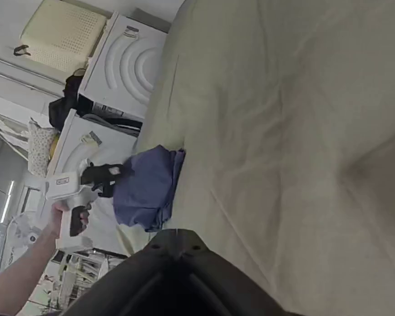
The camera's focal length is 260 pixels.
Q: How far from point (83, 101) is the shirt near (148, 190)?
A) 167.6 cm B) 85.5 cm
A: B
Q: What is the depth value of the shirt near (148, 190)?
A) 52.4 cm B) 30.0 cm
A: A
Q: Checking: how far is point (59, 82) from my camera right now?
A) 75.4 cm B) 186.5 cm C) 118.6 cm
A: B
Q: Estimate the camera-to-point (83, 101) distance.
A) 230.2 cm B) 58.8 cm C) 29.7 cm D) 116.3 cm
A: D
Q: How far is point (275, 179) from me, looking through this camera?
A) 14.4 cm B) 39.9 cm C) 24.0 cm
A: C
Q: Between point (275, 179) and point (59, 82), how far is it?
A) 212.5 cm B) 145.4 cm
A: A
